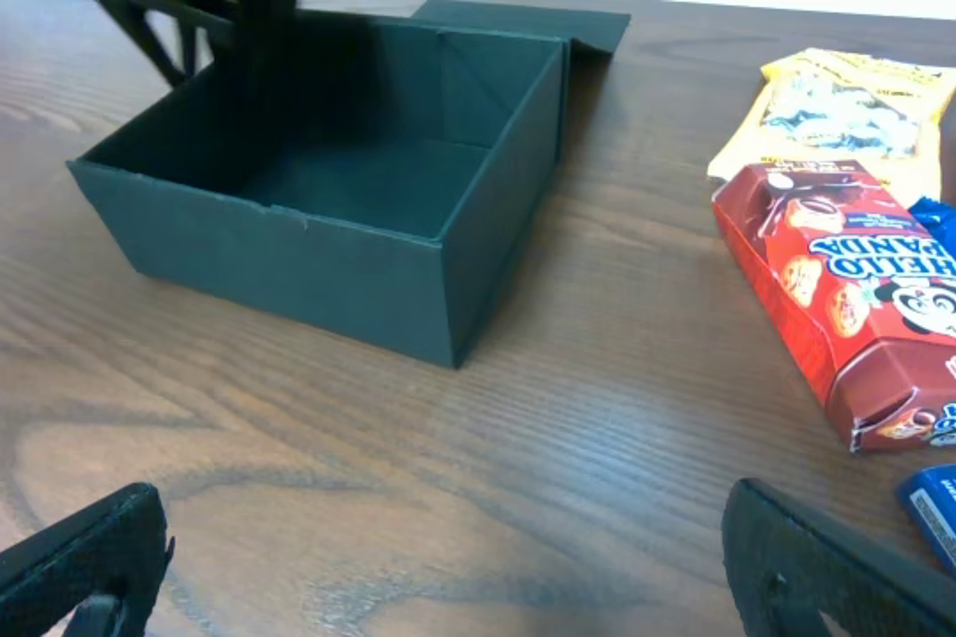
(1) Which way should the gripper move sideways to line up with the blue packet @ x=955, y=496, left or right?
Solution: right
(2) Considering only the image's vertical axis, to reach the red glossy biscuit-treat packet @ x=891, y=326, which way does the blue packet @ x=955, y=496 need to move?
Solution: up
(3) answer left or right: which way must the red glossy biscuit-treat packet @ x=891, y=326 move to be horizontally centred in the image?
Solution: left
